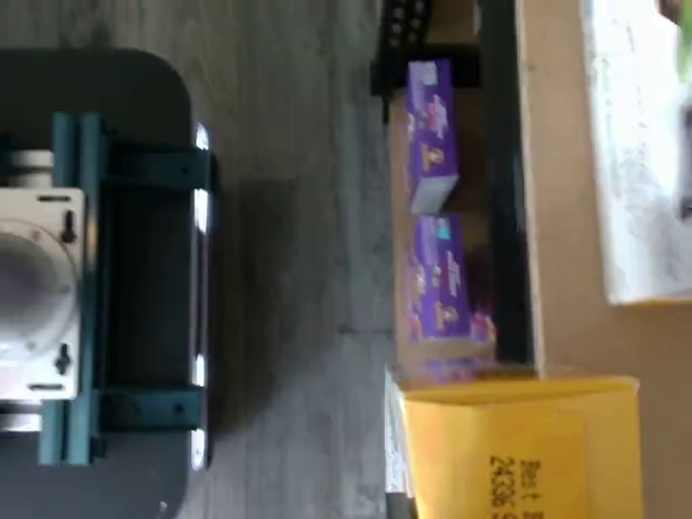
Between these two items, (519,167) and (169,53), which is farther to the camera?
(169,53)

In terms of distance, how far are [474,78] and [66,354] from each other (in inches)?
26.50

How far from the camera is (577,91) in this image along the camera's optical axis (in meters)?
0.29

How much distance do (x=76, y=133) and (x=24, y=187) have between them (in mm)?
95

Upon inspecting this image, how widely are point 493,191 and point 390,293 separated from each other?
0.68m

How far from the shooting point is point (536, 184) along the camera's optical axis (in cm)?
28.7

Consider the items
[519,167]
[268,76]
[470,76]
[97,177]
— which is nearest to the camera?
[519,167]

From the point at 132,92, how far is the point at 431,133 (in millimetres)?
331

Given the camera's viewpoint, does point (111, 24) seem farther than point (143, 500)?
Yes

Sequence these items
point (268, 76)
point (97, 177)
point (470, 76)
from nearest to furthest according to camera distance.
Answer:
point (97, 177) < point (470, 76) < point (268, 76)

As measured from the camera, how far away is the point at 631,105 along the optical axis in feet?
0.81

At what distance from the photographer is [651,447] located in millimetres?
273

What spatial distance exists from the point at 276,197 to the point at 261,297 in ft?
0.53

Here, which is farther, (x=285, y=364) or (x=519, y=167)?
(x=285, y=364)

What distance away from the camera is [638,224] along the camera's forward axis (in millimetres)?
246

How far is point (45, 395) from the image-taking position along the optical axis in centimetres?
57.8

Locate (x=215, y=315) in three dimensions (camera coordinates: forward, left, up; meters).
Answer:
(0.993, 0.213, -0.067)

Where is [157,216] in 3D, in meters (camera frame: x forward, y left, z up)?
(0.681, 0.206, 0.057)

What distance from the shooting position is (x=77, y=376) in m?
0.58

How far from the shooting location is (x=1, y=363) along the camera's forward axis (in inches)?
22.60

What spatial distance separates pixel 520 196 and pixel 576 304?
0.189 feet

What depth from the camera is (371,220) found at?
1.03 m

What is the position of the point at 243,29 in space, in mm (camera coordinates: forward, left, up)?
(1068, 182, 393)
